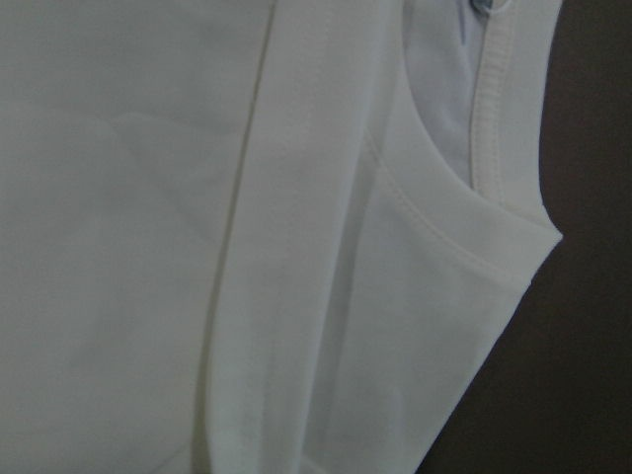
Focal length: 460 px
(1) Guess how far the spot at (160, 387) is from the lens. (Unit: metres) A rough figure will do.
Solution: 0.15 metres.
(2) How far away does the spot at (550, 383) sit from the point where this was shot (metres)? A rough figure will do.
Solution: Roughly 0.18 metres from the viewpoint.
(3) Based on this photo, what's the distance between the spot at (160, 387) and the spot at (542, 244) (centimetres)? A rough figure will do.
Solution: Just about 15 centimetres.
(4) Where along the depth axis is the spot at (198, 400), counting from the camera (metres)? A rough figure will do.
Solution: Roughly 0.15 metres.
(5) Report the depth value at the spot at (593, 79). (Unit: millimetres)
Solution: The depth is 185 millimetres.
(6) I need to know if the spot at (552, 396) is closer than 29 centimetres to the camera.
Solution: Yes
